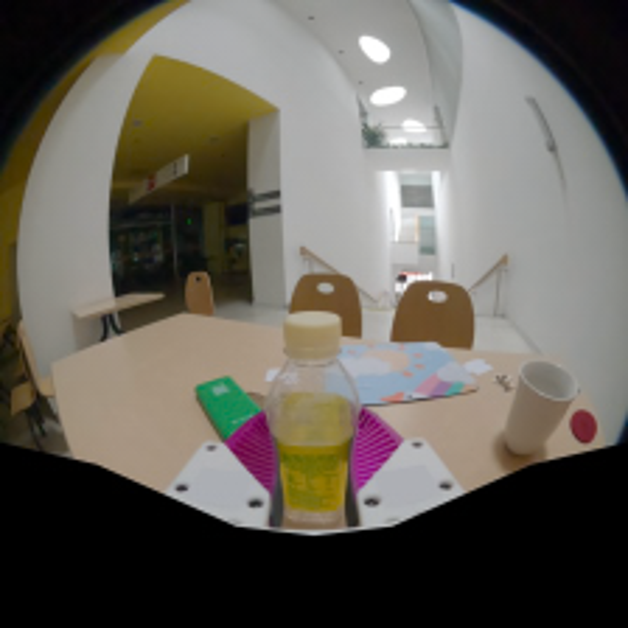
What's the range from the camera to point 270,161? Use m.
It's about 3.15 meters away.

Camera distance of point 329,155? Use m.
3.89 meters from the camera.

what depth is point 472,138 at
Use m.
Depth: 3.16 meters.

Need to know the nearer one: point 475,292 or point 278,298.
Point 278,298 is closer to the camera.

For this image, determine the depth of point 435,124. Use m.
It's 4.25 meters away.

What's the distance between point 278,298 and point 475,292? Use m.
About 4.30 meters apart.

